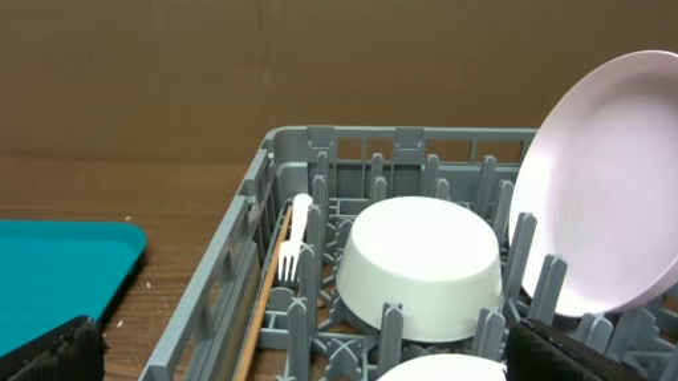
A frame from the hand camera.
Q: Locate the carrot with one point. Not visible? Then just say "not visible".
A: not visible
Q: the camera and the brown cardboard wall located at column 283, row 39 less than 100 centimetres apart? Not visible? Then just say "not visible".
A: yes
